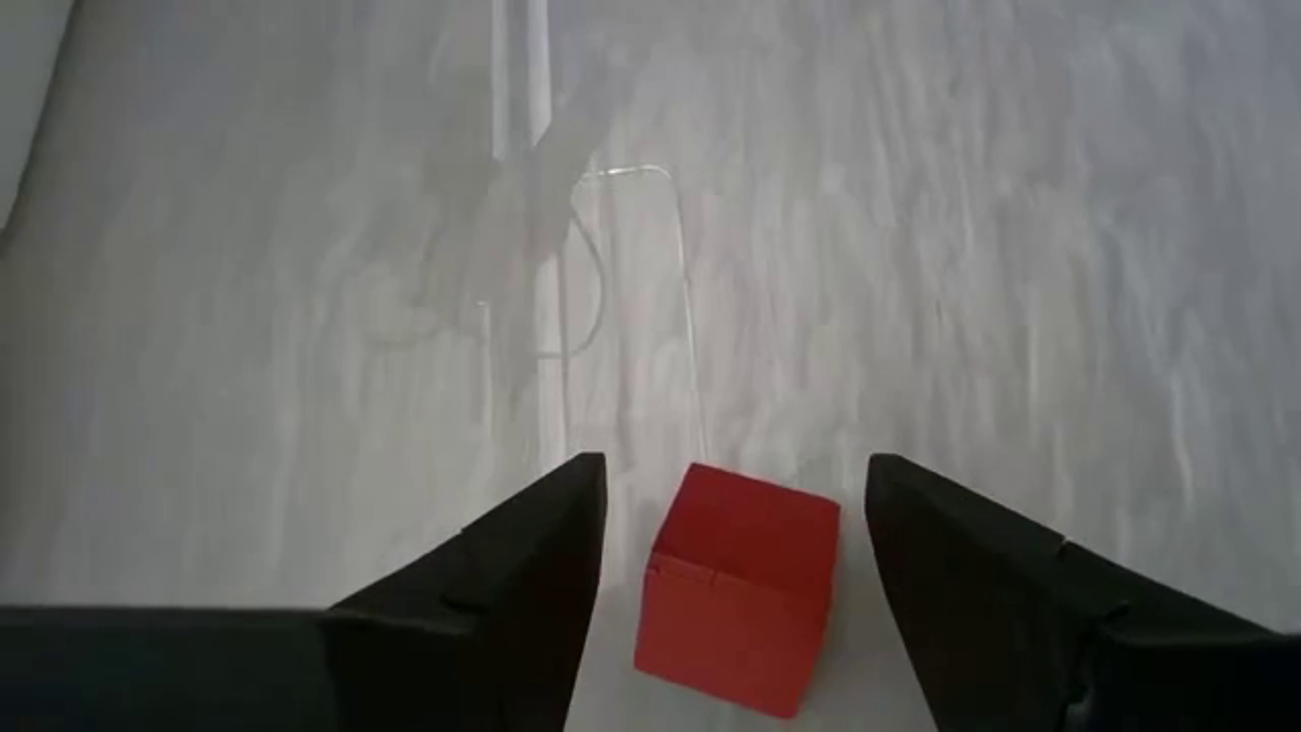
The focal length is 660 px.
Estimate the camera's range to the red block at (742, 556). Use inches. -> 4.3 in
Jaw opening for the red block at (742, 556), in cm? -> 2.9 cm
